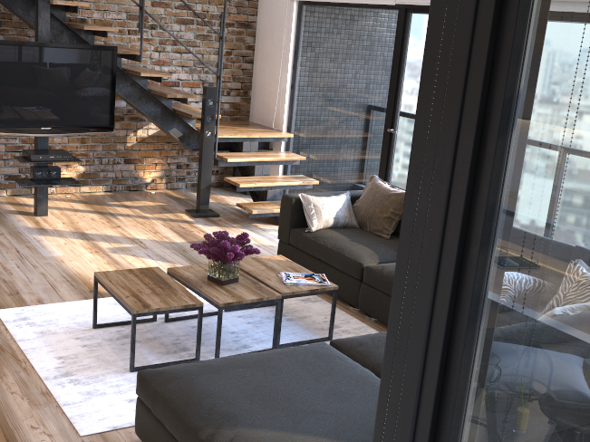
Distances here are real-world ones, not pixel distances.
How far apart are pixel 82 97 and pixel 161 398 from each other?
4196 millimetres

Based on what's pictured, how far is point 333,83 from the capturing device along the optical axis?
25.1 ft

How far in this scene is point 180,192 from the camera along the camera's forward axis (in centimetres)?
847

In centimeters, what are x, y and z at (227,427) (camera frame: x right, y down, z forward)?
(-25, 77, 299)

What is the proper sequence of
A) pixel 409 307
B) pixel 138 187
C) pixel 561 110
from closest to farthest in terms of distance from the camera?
pixel 561 110
pixel 409 307
pixel 138 187

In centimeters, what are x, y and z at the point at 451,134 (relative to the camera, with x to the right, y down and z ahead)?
(24, -13, 126)

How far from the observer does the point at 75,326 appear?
469 centimetres

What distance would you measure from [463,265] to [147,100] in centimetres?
671

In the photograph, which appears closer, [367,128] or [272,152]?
[367,128]

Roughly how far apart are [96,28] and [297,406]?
4.64 metres

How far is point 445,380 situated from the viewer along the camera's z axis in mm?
1331

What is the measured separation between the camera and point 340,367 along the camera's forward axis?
3632mm

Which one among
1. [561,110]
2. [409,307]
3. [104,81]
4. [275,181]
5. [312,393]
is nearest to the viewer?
[561,110]

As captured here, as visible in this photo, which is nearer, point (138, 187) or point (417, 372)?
point (417, 372)

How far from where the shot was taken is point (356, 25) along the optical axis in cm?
730

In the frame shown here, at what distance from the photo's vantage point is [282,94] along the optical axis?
8281mm

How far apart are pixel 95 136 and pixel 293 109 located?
2012mm

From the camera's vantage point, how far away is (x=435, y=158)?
129cm

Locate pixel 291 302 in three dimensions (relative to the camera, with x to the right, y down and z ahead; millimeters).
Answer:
(-26, 557, 5452)

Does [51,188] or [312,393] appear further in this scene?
[51,188]

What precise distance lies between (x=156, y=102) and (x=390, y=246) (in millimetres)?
3135

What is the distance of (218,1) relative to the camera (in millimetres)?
8317

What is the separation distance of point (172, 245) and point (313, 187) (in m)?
1.98
